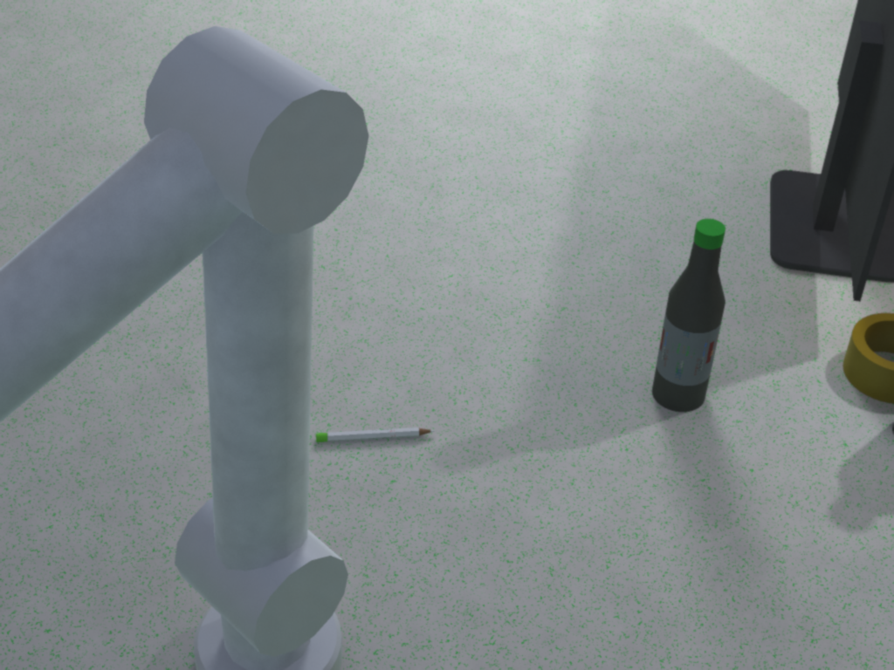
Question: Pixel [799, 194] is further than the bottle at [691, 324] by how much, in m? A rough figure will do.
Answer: about 0.4 meters

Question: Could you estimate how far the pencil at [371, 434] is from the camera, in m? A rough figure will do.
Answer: about 1.4 meters

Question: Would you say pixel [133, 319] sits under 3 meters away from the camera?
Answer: yep

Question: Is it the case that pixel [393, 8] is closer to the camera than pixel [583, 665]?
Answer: nope

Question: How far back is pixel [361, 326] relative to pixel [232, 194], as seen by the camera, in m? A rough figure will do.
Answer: about 0.7 meters

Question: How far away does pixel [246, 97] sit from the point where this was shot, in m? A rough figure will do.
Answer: about 0.8 meters

